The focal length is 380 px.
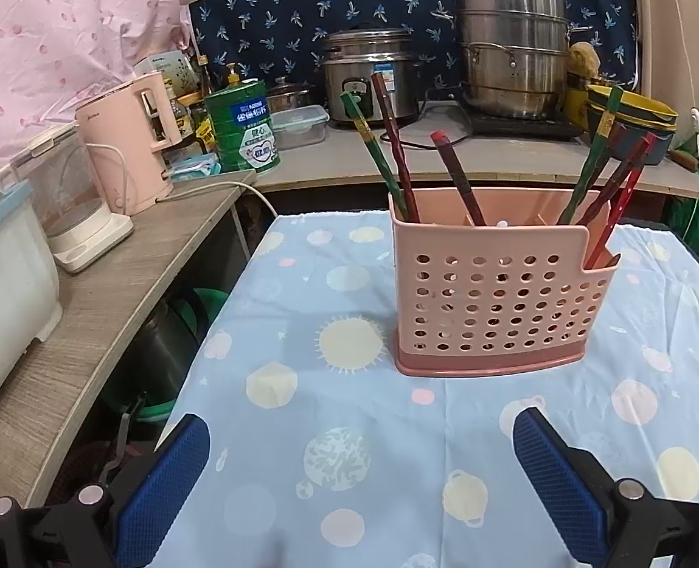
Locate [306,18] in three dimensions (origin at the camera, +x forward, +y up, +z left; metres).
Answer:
(0.950, 0.831, 0.138)

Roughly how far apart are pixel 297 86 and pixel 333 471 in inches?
42.05

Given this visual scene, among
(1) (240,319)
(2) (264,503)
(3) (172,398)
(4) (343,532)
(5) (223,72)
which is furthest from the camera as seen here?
(5) (223,72)

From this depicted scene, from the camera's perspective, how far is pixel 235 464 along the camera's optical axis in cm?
26.3

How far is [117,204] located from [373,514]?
651 millimetres

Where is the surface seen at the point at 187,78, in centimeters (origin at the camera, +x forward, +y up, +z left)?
(100.5, 67.6, 52.9)

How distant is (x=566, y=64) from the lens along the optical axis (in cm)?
66.7

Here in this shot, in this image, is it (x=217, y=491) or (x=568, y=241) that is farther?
(x=217, y=491)

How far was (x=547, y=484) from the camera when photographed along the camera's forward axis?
3.02 inches

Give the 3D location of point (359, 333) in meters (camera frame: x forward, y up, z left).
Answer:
(0.359, -0.048, -0.010)

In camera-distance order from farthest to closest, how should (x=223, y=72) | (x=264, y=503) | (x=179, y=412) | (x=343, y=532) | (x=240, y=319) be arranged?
(x=223, y=72)
(x=240, y=319)
(x=179, y=412)
(x=264, y=503)
(x=343, y=532)

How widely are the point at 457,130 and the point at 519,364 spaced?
68.8 centimetres

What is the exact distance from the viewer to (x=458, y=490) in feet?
0.747

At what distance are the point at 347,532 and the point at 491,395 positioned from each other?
0.160 meters

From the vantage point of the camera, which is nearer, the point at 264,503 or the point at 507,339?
the point at 264,503

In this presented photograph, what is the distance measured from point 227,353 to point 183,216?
305 millimetres

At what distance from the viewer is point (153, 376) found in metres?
0.571

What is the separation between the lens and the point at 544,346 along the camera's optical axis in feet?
0.950

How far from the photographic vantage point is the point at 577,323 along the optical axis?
277 mm

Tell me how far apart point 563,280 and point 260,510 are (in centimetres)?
28.0

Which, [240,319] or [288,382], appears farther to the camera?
[240,319]

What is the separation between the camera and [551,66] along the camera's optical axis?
2.127ft

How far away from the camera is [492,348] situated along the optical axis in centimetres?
29.0
